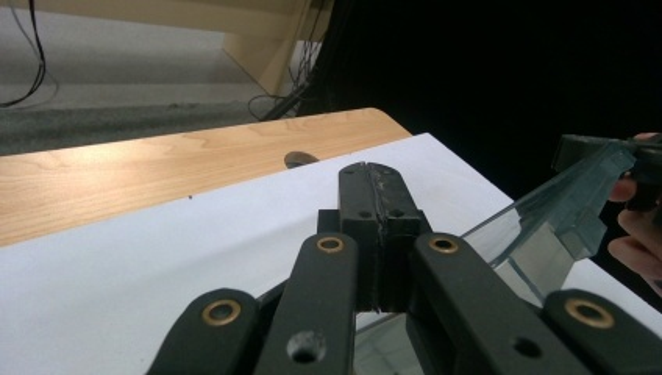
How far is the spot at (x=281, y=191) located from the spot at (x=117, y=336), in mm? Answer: Approx. 169 millimeters
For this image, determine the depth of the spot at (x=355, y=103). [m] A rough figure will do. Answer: Approx. 1.41 meters
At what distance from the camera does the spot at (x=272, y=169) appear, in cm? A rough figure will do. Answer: Approx. 37 centimeters
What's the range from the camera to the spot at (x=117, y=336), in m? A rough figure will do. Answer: Approx. 0.18 meters
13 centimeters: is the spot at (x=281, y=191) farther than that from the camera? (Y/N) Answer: Y
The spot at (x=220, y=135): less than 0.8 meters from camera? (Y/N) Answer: Y
